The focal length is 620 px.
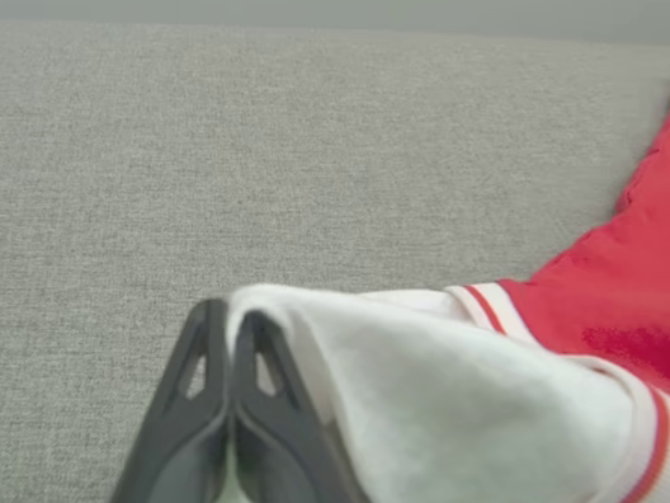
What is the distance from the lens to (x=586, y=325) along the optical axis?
8.53 inches

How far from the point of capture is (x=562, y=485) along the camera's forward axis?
0.127 meters

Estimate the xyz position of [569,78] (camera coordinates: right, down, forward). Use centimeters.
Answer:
(13.1, -9.9, 39.1)

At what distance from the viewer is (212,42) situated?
37.4 cm

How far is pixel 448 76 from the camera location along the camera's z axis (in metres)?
0.369

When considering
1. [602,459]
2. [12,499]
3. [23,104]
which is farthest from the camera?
[23,104]

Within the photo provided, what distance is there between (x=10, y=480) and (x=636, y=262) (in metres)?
0.230

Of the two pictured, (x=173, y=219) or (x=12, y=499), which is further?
(x=173, y=219)

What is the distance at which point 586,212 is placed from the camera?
28.1cm

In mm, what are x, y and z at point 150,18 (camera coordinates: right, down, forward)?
(-191, -245, 629)

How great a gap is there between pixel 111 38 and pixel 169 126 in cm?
12.3

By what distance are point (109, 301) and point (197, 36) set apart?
0.780ft

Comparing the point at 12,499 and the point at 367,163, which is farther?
the point at 367,163

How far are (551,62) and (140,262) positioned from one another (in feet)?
0.991

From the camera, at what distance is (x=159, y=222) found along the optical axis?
23.3cm

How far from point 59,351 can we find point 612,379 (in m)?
0.149

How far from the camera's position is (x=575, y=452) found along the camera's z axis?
12.4 centimetres

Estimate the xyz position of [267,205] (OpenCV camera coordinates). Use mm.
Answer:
(-28, -19, 251)

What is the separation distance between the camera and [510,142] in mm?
316

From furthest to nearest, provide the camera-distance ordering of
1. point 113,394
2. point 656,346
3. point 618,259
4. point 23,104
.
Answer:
point 23,104 > point 618,259 > point 656,346 > point 113,394

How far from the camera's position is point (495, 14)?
693 millimetres

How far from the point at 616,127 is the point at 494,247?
0.134 meters

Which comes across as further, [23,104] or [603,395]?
[23,104]
